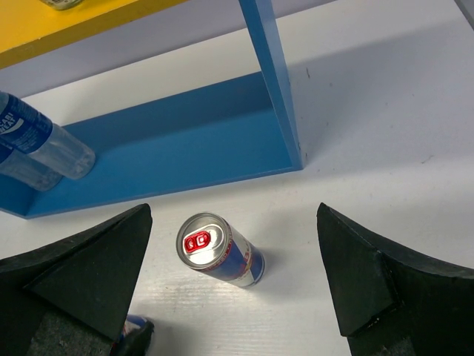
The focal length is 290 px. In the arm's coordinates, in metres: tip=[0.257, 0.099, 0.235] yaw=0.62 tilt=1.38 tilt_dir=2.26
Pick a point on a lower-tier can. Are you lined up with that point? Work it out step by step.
Lower-tier can: at (211, 248)
Going straight down, the gripper lands at: (304, 280)
Error right in the picture ≈ -0.057 m
Error up in the picture ≈ 0.010 m
Picture right, in the arm's axes = (cos(yaw), sin(yaw)) = (cos(0.62), sin(0.62)) = (0.814, 0.581)
Picture up, in the arm's axes = (-sin(yaw), cos(yaw)) = (-0.581, 0.814)
Move = error right × picture right + error up × picture up = -0.057 × (0.814, 0.581) + 0.010 × (-0.581, 0.814) = (-0.052, -0.025) m
Target = tip + move = (0.257, 0.099) + (-0.052, -0.025) = (0.205, 0.074) m
Length of the move = √((-0.052)² + (-0.025)²) = 0.058 m
Lined up (within 0.02 m)? 0.058 ≥ 0.02, so no
